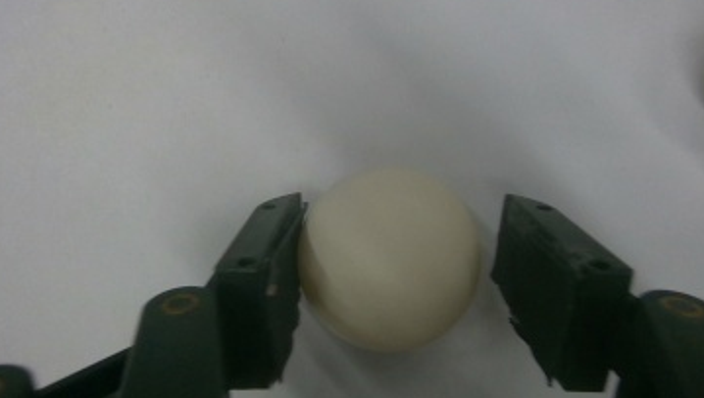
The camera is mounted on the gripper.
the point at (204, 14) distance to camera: 4.9 inches
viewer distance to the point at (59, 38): 4.8 inches
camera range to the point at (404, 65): 5.0 inches
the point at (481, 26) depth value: 5.1 inches
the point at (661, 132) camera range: 5.0 inches
